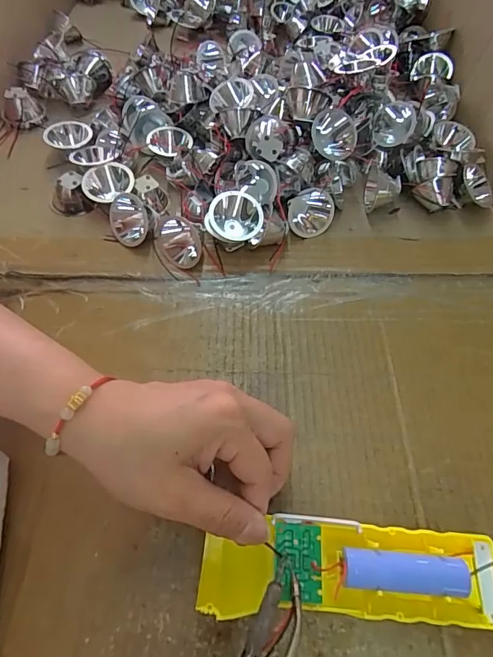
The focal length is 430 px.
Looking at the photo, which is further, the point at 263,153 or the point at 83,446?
the point at 263,153

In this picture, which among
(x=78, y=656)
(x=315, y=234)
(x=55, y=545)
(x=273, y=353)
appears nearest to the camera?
(x=78, y=656)

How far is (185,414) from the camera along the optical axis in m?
0.22

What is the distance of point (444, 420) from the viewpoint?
30.0 cm

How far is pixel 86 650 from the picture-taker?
24.9cm

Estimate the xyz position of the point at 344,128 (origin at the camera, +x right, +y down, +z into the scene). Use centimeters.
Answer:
(8.4, -17.4, 34.6)

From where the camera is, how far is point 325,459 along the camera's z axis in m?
0.29

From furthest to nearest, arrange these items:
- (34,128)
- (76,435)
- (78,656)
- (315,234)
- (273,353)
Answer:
(34,128), (315,234), (273,353), (78,656), (76,435)

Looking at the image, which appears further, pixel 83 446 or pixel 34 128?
pixel 34 128

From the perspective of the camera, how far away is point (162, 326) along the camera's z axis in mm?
340

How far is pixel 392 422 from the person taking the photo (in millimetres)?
300

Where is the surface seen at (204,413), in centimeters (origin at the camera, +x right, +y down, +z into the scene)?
(-2.0, 4.0, 22.0)

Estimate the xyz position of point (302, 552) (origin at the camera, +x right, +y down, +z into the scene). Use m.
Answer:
(0.030, 0.117, 0.245)

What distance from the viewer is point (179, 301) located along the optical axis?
0.35 meters

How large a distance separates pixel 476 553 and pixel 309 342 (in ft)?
0.53

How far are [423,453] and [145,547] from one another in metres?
0.18

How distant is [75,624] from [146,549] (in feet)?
0.15

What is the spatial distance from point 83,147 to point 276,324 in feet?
0.80

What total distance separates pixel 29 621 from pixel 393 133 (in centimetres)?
45.4

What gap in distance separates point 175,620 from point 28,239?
11.39 inches

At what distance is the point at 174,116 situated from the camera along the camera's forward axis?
0.41 metres

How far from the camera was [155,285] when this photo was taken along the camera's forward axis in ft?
1.16
